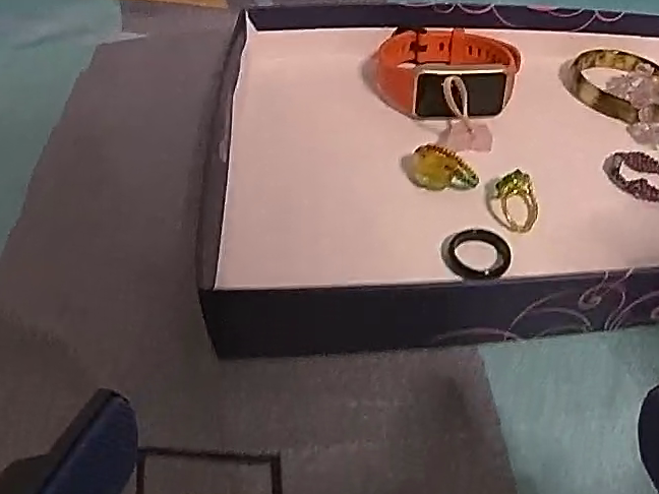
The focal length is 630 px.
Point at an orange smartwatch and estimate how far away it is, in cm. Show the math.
Position in the image: (447, 69)
Edges: (370, 67), (514, 83)
Size in the image = sqrt((514 - 370)^2 + (83 - 67)^2) = 145 px
Physical size: about 6.6 cm
Distance from the camera = focal length * physical size / size in the image = 630 * 6.6 / 145 = 28.7 cm
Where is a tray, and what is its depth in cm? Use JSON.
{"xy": [585, 308], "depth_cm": 18.3}
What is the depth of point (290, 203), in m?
0.23
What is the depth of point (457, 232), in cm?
22.4
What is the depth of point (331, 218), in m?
0.23
